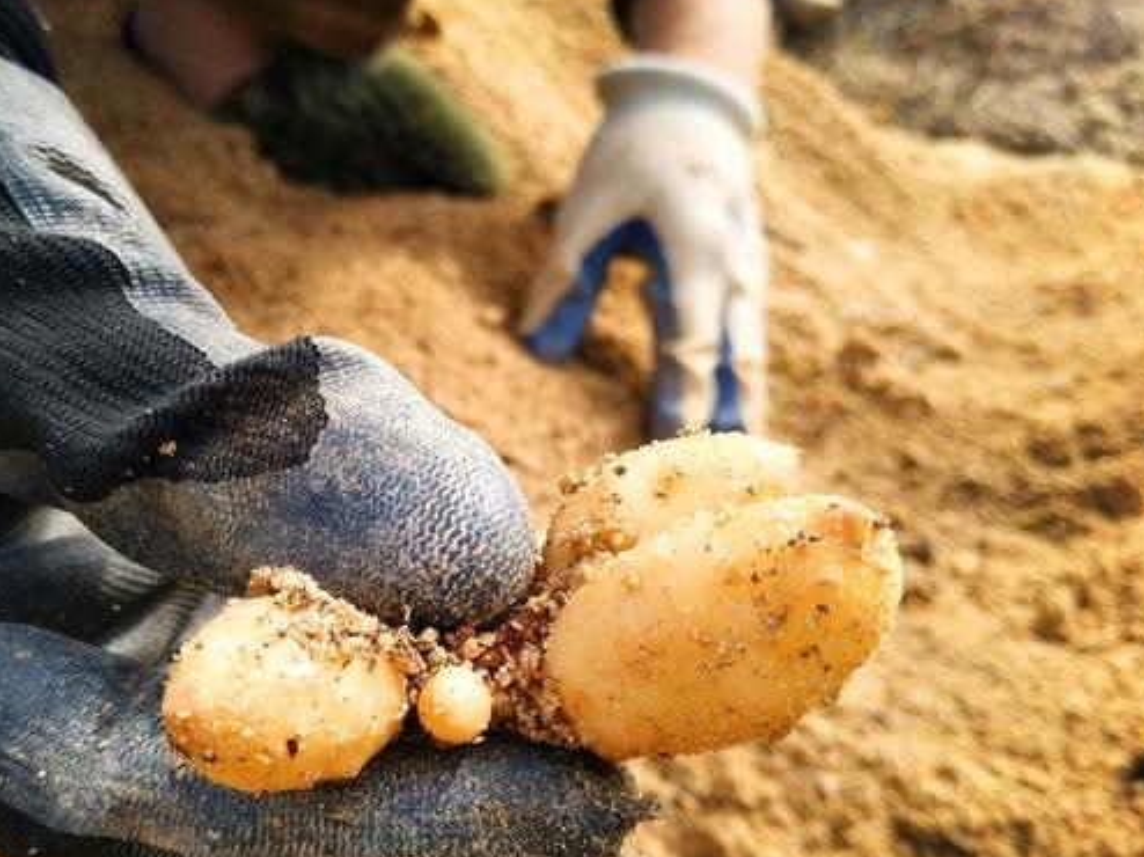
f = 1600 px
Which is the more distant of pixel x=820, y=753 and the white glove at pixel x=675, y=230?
The white glove at pixel x=675, y=230
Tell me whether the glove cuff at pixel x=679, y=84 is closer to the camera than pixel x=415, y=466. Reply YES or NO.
NO
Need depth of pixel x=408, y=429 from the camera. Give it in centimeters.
45.3 cm
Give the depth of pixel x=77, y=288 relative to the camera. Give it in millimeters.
474 mm
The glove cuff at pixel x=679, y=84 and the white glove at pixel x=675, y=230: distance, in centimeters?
9.4 cm
